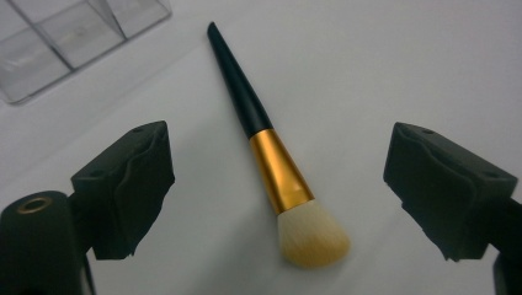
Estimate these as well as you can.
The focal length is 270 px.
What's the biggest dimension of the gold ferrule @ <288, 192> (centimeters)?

4.7 centimeters

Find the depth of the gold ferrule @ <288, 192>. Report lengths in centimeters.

14.7 centimeters

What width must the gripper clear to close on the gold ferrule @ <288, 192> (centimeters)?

1.9 centimeters

